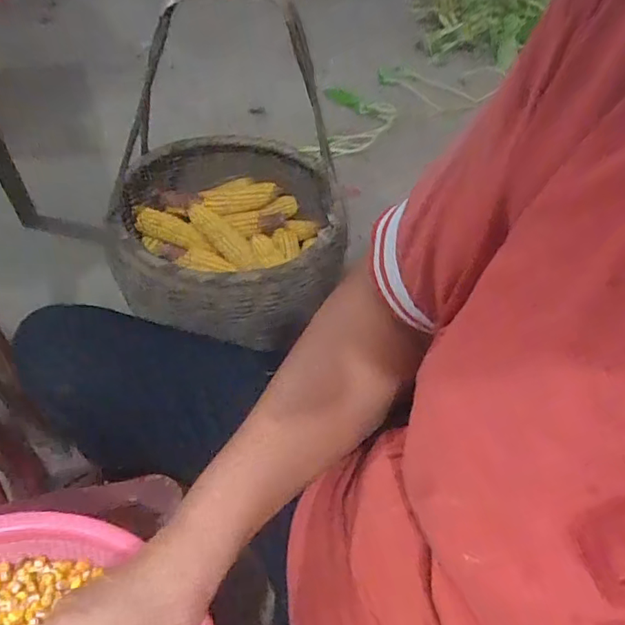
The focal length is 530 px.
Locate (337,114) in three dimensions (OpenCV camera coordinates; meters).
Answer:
(0.072, -0.590, 1.646)

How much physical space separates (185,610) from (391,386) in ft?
0.605

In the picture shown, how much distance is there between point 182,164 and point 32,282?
42.5 centimetres

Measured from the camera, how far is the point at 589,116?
20.1 cm

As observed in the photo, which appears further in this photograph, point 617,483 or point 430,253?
point 430,253

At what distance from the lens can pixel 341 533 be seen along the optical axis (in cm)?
34.0

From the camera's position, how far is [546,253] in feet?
0.695

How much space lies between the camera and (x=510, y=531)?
21.4cm

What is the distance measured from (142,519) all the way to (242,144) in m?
0.748

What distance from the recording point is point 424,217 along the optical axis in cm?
30.8

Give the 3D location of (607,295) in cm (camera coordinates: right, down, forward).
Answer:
(9.8, -0.5, 18.8)

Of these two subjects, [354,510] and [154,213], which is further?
[154,213]

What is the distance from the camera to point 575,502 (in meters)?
0.195

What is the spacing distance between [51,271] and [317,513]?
959 millimetres

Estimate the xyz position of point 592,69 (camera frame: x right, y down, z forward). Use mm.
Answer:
(98, -85, 202)

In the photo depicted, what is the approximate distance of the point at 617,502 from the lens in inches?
7.14

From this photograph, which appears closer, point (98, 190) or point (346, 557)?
point (346, 557)

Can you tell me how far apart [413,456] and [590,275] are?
0.411ft

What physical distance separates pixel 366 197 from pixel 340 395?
48.58 inches

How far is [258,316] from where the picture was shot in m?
0.804

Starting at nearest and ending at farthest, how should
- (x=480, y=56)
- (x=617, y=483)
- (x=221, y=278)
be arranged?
(x=617, y=483) → (x=221, y=278) → (x=480, y=56)

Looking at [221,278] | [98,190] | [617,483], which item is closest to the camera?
[617,483]

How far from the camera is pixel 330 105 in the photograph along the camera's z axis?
5.306 feet
